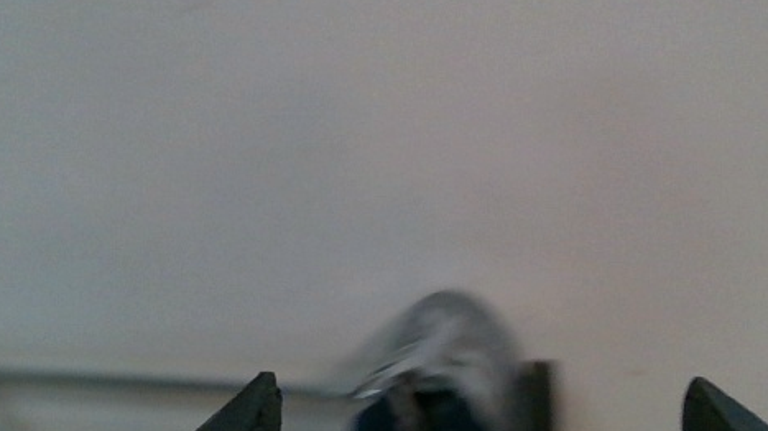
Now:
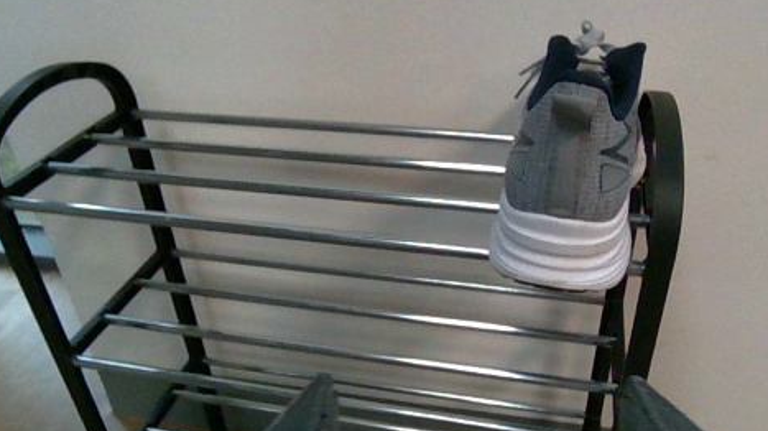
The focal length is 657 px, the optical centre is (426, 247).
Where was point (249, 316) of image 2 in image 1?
out of view
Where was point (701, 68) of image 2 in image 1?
[585, 310]
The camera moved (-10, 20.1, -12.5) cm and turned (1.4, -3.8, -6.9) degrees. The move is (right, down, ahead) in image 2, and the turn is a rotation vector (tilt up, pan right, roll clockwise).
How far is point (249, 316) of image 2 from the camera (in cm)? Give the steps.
Match in image 1: out of view, so can't triangulate
Depth ≈ 76.6 cm
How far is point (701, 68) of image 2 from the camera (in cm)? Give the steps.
Match in image 1: (585, 310)
Lens distortion: small
With the camera's turn undone = (585, 310) rotated by (-1.4, 3.8, 6.9) degrees = (622, 349)
Shift in y = 349 − 68 = 281 px
Pixels from centre = 349 − 247 = 102 px
Depth = (focal length × move down − pixels from centre × move ahead) / shift = (657 × 20.1 − 102 × (-12.5)) / 281 = (13205.7 − (-1275)) / 281 = 14480.7 / 281 = 51.5 cm
